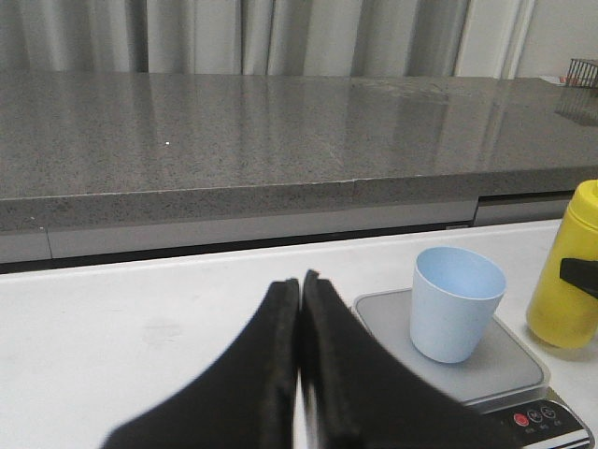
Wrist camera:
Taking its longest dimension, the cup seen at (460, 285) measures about 10.0 cm.
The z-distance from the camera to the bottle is 43.8 cm.
